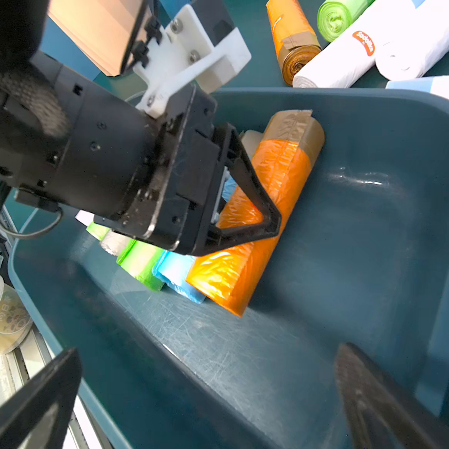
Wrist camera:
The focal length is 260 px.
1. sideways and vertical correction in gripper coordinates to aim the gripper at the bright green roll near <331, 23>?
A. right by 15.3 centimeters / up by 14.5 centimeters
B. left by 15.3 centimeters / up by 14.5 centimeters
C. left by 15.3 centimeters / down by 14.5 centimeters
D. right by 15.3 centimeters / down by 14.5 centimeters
A
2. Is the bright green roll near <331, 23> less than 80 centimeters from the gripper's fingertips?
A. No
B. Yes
B
